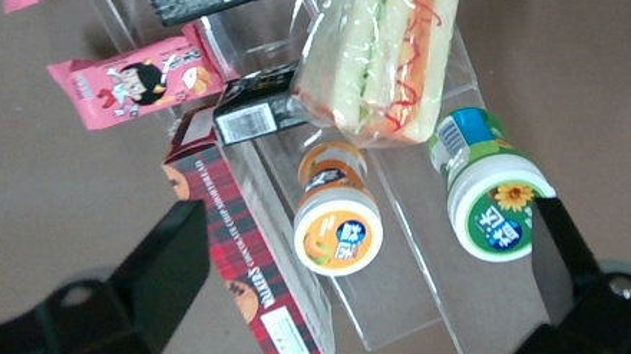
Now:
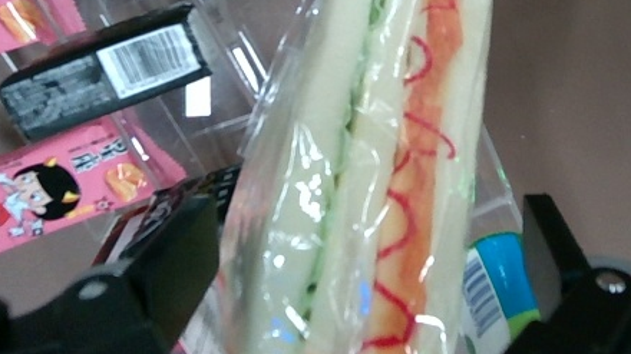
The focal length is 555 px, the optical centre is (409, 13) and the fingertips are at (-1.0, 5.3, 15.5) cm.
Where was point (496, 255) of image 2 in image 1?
[464, 118]
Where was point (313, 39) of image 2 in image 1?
out of view
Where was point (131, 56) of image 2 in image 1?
out of view
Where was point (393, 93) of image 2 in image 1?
out of view
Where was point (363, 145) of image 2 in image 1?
[391, 9]
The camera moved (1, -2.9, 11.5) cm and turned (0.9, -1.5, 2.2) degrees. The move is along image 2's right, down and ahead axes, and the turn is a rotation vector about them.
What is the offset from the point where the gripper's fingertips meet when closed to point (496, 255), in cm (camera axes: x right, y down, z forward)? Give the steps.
In image 1: (464, 118)
Lens distortion: small
Without the rotation = (464, 118) rotated by (-0.9, 1.5, -2.2) degrees = (483, 125)
Disparity in y = 125 - 255 = -130 px
Pixels from centre = 125 - 13 = 112 px
Depth = (focal length × move down - pixels from centre × move ahead) / disparity = (555 × (-2.9) - 112 × 11.5) / (-130) = (-1609.5 - 1288) / (-130) = -2897.5 / (-130) = 22.3 cm
Right of the camera = (x - centre x) × depth / focal length = (496 - 409) × 22.3 / 555 = 3.5 cm
Down from the camera = (y - centre y) × depth / focal length = (255 - 13) × 22.3 / 555 = 9.7 cm
From the fingertips = (right, down, depth) - fingertips = (3.5, 9.7, 22.3) - (-1.0, 5.3, 15.5) = (4.5, 4.4, 6.8) cm
Is that point where the fingertips would close? no
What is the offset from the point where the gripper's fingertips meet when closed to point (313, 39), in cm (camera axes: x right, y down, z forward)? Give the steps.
In image 1: out of view, so can't triangulate
Depth by eye ≈ 16.0 cm
Right of the camera = (x - centre x) × depth / focal length = (313 - 409) × 16.0 / 555 = -2.8 cm
Down from the camera = (y - centre y) × depth / focal length = (39 - 13) × 16.0 / 555 = 0.7 cm
From the fingertips = (right, down, depth) - fingertips = (-2.8, 0.7, 16.0) - (-1.0, 5.3, 15.5) = (-1.8, -4.6, 0.5) cm
Is that point where the fingertips would close? no
